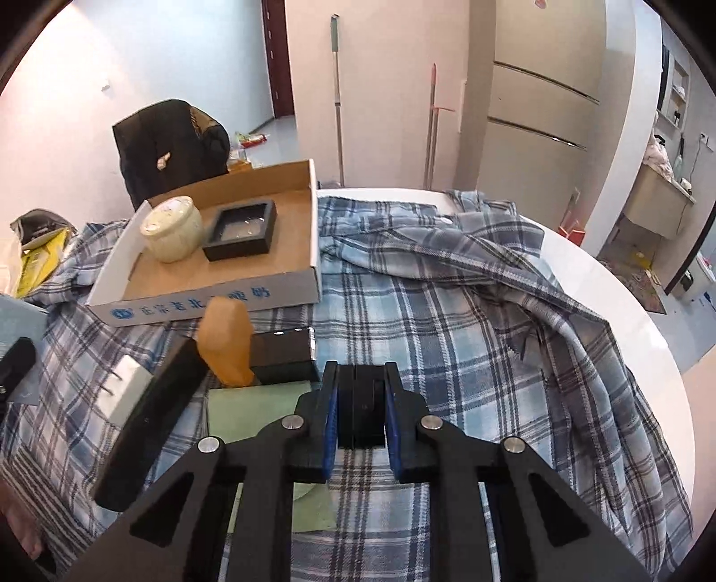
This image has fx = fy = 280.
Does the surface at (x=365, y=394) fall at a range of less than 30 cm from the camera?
Yes
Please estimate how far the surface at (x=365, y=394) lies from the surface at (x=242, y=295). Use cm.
Roughly 12.6 cm
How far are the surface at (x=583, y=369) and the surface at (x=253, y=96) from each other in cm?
Roughly 410.1 cm
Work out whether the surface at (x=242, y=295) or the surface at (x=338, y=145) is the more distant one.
The surface at (x=338, y=145)
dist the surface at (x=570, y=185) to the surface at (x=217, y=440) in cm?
Roughly 147.0 cm
